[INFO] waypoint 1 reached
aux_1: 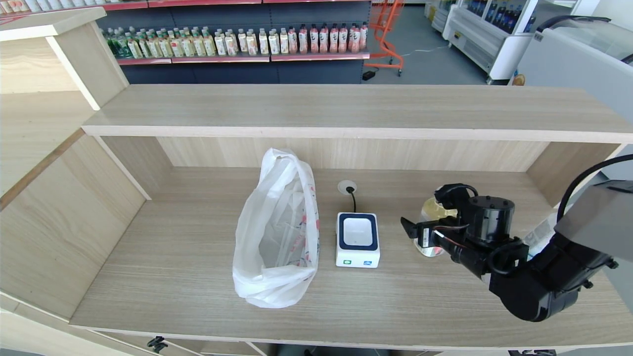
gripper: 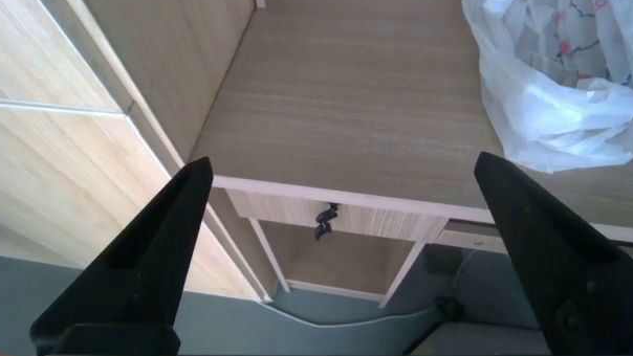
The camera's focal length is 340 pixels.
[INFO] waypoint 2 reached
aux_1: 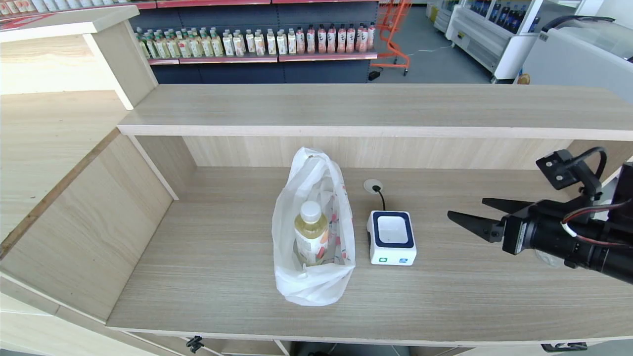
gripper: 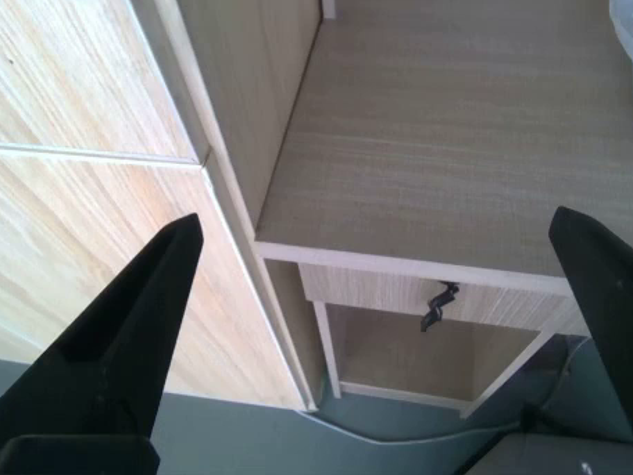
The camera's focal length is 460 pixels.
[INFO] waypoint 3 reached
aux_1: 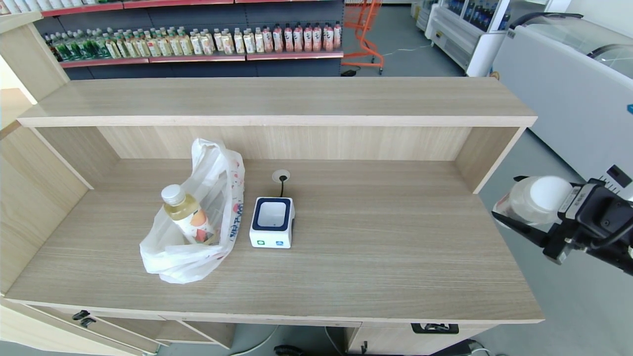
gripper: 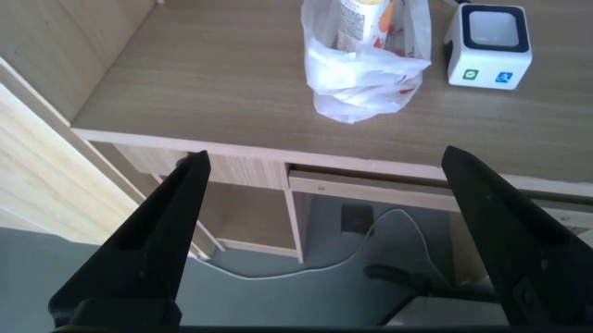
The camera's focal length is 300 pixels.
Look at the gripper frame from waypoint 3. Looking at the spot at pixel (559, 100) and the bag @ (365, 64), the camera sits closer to the bag @ (365, 64).
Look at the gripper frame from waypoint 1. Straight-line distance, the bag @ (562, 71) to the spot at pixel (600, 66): 3.9 centimetres.
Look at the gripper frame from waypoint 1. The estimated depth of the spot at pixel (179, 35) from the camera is 35.2 centimetres.
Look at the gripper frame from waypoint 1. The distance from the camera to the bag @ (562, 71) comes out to 46.0 centimetres.
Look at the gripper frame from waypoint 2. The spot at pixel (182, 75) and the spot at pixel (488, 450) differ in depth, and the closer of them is the spot at pixel (182, 75).
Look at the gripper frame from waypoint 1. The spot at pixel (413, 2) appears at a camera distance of 56.4 centimetres.
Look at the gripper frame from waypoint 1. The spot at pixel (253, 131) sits 42.3 centimetres from the camera.
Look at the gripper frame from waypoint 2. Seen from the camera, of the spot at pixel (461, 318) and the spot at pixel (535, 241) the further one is the spot at pixel (461, 318).
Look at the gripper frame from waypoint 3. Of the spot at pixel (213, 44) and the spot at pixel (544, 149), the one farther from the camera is the spot at pixel (213, 44).
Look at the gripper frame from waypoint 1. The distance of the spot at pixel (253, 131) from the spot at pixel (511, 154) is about 29.5 centimetres.
